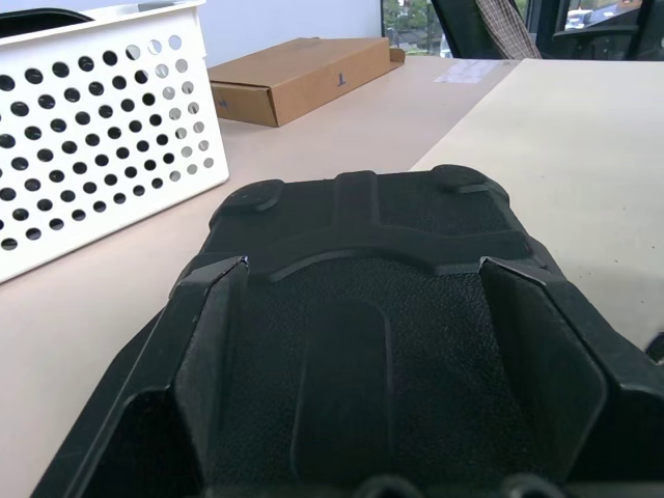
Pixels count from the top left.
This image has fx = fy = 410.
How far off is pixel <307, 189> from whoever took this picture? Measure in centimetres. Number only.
17.8
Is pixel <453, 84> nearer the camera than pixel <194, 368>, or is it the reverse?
pixel <194, 368>
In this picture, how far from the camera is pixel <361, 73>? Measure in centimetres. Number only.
52.5
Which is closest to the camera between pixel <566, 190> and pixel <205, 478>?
pixel <205, 478>
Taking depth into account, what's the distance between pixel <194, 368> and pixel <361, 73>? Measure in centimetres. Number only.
52.8
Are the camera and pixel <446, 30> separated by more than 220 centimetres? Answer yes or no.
no
